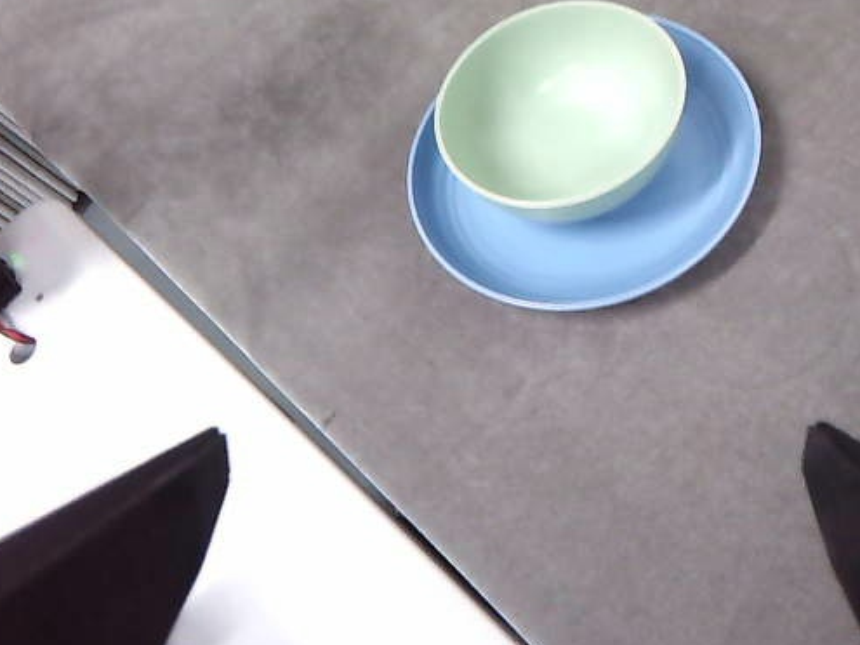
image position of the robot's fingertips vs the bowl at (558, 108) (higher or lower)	lower
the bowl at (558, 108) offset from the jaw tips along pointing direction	36.6 cm
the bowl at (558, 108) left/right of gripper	right
